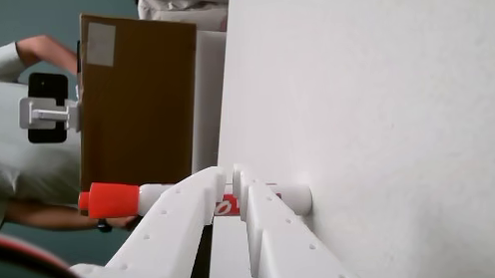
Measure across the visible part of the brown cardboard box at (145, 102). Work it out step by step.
True span ≈ 21.5 cm
Edge pixels: (82, 102), (193, 102)
Span in pixels = 193 − 82 = 111 px
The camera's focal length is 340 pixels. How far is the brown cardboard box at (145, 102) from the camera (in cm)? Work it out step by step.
Depth = focal length × true span ÷ span in pixels = 340 × 21.5 ÷ 111 = 65.9 cm
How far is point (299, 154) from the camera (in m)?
0.206
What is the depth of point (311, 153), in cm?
19.1
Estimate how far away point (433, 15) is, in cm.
11.2
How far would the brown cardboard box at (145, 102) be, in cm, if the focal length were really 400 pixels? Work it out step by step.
Depth = focal length × true span ÷ span in pixels = 400 × 21.5 ÷ 111 = 77.5 cm
